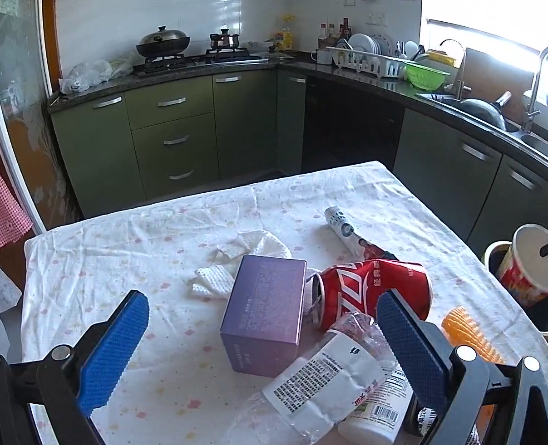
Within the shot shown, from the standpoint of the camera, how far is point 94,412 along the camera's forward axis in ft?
0.549

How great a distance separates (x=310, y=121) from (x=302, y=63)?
37.4 centimetres

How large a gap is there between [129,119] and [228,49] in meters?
0.756

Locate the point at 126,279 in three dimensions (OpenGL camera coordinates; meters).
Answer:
(-0.175, -0.069, -0.297)

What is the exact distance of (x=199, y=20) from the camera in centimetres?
146.2

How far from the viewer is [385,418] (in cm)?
14.9

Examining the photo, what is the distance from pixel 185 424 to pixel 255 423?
58 mm

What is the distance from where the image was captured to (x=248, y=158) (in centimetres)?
169.6

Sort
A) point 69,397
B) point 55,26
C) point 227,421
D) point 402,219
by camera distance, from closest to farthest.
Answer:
point 69,397 → point 227,421 → point 402,219 → point 55,26

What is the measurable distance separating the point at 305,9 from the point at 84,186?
1880 mm

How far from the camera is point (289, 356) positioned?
0.183m

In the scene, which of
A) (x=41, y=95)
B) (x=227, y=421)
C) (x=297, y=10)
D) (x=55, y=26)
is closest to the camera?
(x=227, y=421)

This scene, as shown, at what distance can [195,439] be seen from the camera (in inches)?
6.63

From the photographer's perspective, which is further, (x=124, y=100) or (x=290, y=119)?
(x=290, y=119)

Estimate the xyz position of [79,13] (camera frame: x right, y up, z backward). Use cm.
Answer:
(-117.0, 128.9, -102.5)

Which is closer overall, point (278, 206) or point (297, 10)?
point (278, 206)

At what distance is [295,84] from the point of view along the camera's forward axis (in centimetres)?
135.0

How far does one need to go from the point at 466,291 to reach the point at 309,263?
21.4cm

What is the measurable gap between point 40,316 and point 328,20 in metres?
2.037

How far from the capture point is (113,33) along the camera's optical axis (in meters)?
1.227

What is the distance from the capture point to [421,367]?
71mm

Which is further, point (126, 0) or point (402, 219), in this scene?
point (126, 0)

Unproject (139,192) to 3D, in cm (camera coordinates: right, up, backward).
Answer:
(-75.8, 17.0, -144.1)
